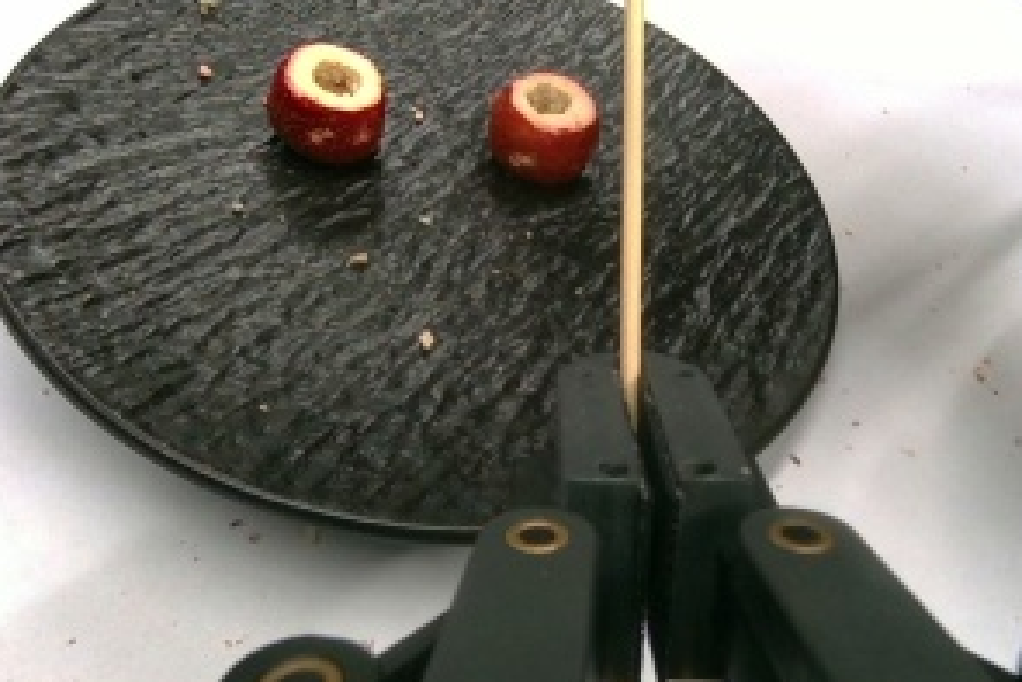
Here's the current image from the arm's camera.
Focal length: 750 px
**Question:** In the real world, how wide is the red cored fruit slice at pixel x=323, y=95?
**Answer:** Approximately 2.8 cm.

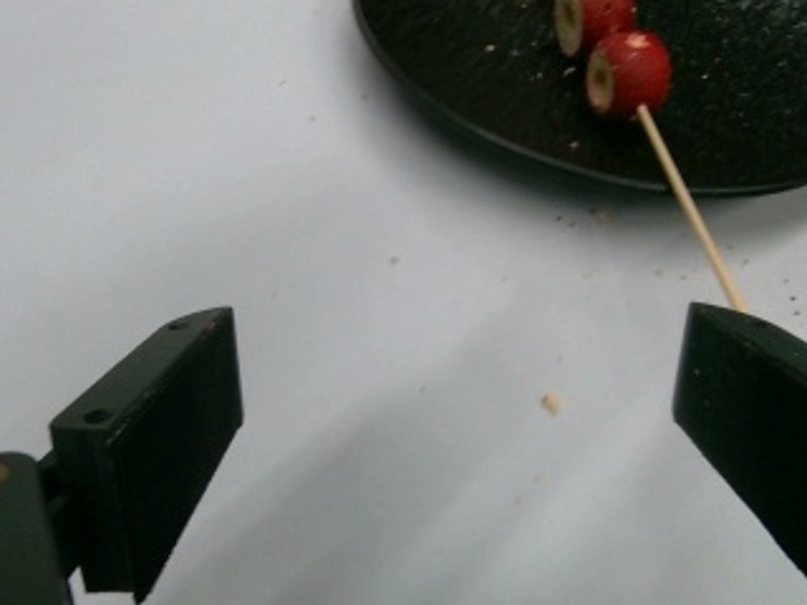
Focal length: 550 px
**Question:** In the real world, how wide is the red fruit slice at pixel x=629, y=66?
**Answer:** Approximately 2.6 cm.

